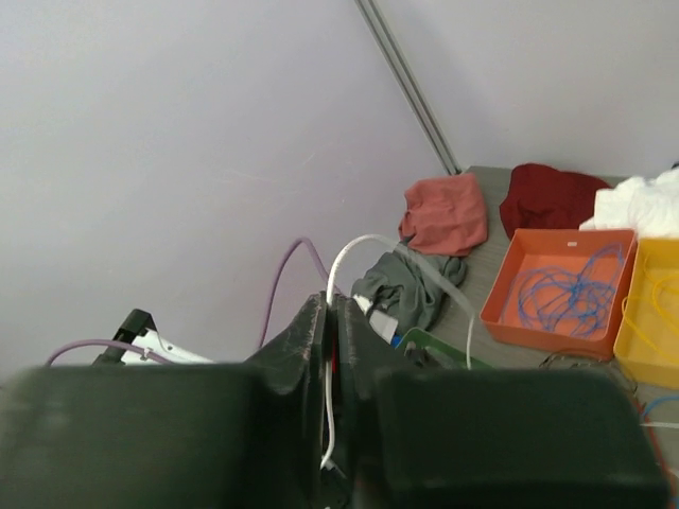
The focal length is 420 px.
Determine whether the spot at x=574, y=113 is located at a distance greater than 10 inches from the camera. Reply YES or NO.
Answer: YES
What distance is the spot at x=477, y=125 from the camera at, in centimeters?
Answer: Estimated at 94.9 centimeters.
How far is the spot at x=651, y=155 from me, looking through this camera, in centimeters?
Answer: I'd say 70.2 centimeters.
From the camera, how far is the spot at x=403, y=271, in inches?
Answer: Its depth is about 32.2 inches.
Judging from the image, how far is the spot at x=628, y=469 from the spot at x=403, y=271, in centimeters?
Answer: Best guess: 79.6 centimeters.
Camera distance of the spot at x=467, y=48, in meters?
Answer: The spot at x=467, y=48 sits about 0.802 meters away.
